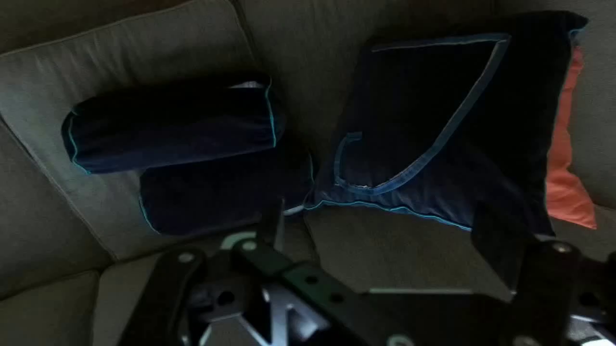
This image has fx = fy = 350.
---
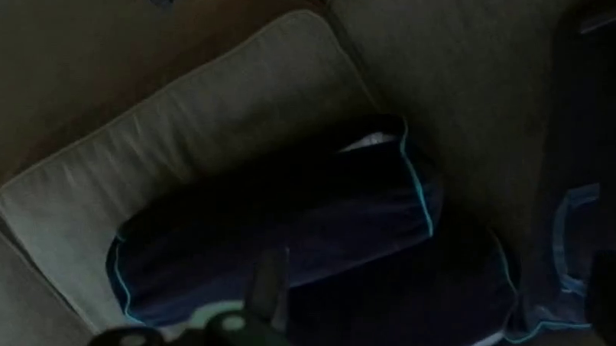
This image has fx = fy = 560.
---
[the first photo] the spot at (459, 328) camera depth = 83 millimeters
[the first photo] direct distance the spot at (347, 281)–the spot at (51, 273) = 825 millimeters
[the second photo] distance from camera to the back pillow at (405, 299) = 696 millimeters
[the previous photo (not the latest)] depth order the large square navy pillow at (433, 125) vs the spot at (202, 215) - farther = The spot at (202, 215)
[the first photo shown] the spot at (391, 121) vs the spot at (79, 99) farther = The spot at (79, 99)
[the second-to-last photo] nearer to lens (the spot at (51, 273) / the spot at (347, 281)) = The spot at (347, 281)
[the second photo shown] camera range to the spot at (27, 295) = 875 millimeters
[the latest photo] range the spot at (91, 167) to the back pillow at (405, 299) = 479 millimeters
